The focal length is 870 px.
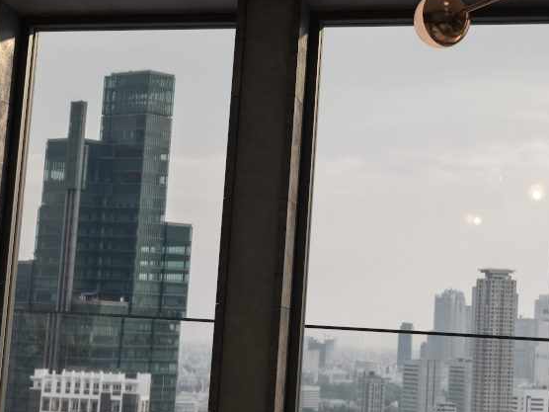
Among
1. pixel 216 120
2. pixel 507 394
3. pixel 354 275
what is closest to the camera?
pixel 507 394

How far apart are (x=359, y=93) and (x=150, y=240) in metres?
1.55

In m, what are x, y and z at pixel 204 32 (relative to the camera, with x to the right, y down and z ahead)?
(-0.43, -1.07, 5.54)

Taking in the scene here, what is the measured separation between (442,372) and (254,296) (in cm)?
114

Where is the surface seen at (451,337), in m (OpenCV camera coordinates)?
(1.00, 0.74, 4.83)

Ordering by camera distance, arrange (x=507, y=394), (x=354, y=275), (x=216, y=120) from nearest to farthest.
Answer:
(x=507, y=394) → (x=354, y=275) → (x=216, y=120)

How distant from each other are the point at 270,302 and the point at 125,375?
3.56ft

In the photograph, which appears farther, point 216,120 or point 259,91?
point 216,120

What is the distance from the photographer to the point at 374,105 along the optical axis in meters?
5.18

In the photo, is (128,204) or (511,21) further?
(128,204)

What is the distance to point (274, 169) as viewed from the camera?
4.98 m

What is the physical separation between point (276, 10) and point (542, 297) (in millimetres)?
2233

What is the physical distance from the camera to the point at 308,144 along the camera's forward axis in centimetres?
520

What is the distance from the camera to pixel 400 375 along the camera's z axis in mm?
4863

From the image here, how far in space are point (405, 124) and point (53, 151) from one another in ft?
7.33

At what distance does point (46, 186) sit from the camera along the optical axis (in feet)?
18.5

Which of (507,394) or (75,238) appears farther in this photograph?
(75,238)

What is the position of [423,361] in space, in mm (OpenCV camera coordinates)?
(840, 875, 4846)

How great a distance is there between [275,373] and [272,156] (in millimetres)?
1227

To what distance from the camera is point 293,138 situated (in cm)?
499

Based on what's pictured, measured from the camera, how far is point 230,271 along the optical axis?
4941 mm

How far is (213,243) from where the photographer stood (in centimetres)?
528

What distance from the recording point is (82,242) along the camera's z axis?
18.0 feet
